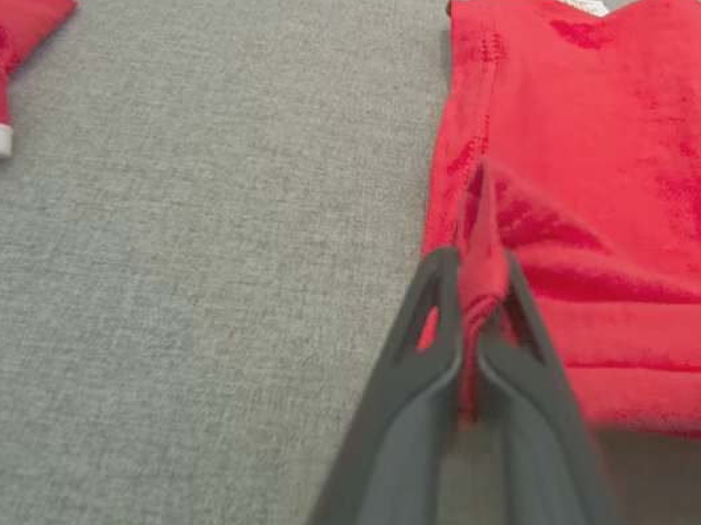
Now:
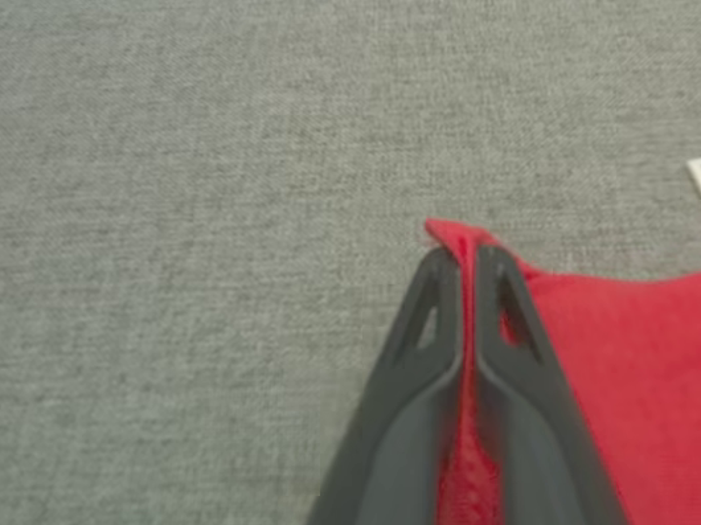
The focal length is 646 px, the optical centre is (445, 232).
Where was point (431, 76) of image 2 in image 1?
[378, 34]
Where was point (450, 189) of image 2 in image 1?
[377, 77]
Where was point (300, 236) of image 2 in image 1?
[298, 78]
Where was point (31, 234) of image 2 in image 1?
[154, 51]
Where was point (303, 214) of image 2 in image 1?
[301, 71]
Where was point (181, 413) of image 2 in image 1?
[231, 124]
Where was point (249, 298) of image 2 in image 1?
[269, 93]
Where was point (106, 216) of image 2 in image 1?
[196, 51]
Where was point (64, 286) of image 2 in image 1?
[172, 72]
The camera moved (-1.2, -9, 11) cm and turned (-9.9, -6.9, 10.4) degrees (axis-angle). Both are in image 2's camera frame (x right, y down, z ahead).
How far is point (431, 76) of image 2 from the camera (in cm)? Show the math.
Match in image 1: (378, 34)
Lens distortion: small
Corrected for the turn = (378, 34) rotated by (9.9, 6.9, -10.4) degrees = (407, -84)
Shift in y = -84 - 76 = -160 px
Pixels from centre = -84 - 232 = -316 px
Depth = (focal length * move down - pixels from centre * move ahead) / shift = (646 * (-9) - (-316) * 11) / (-160) = (-5814 - (-3476)) / (-160) = -2338 / (-160) = 14.6 cm
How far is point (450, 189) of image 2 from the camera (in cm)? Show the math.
Match in image 1: (377, 77)
Lens distortion: small
Corrected for the turn = (377, 77) rotated by (9.9, 6.9, -10.4) degrees = (415, -36)
Shift in y = -36 - 189 = -225 px
Pixels from centre = -36 - 232 = -268 px
Depth = (focal length * move down - pixels from centre * move ahead) / shift = (646 * (-9) - (-268) * 11) / (-225) = (-5814 - (-2948)) / (-225) = -2866 / (-225) = 12.7 cm
